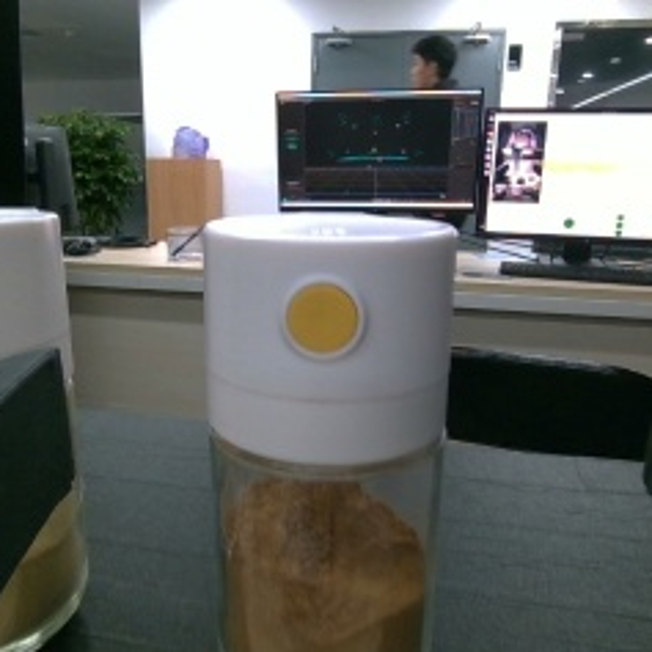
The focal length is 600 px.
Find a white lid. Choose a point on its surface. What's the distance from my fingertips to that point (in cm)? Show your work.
Where the fingertips would meet: pixel (348, 362), depth ~ 11.2 cm
White lid: pixel (328, 281), depth ~ 11.5 cm
Forward = object depth - fingertip depth = 11.5 - 11.2 = 0.3 cm
Right of the fingertips ~ -0.3 cm
Down from the fingertips ~ -1.5 cm
Total distance = sqrt(forward**2 + right**2 + down**2) = sqrt(0.3**2 + (-0.3)**2 + (-1.5)**2) = 1.6 cm
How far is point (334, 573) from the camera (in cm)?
13.4
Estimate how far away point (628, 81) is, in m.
4.022
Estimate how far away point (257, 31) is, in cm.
440.8
